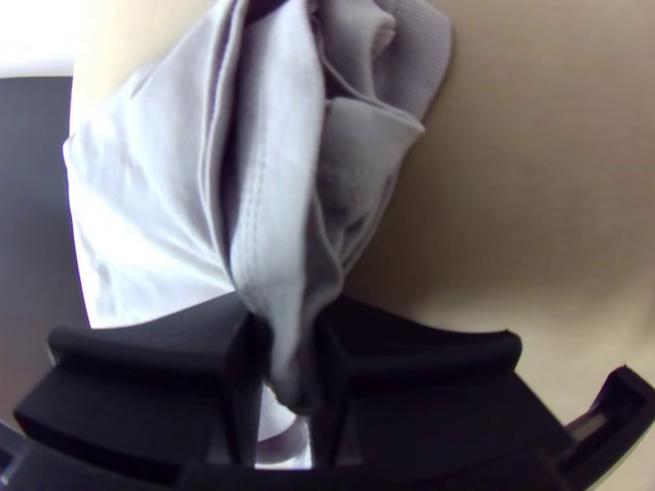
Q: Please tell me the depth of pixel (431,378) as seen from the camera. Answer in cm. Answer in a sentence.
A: The camera sees pixel (431,378) at a depth of 4.1 cm.
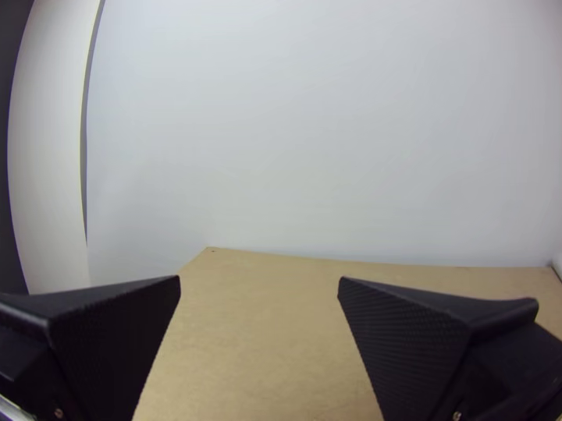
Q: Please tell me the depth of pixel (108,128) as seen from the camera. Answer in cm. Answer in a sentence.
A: The camera sees pixel (108,128) at a depth of 56.3 cm.
